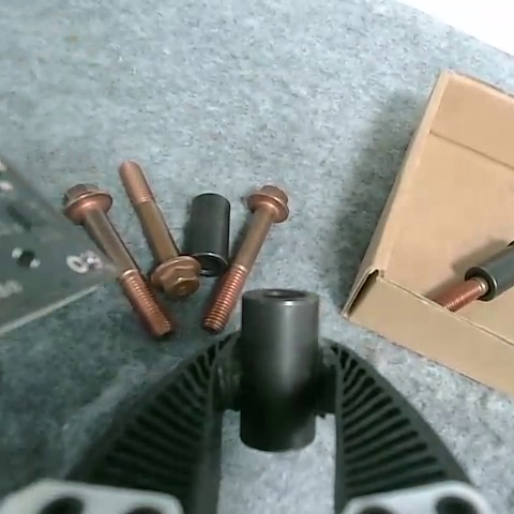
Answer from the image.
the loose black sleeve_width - 2 centimetres
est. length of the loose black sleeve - 4 centimetres
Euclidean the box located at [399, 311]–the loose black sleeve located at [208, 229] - 9 centimetres
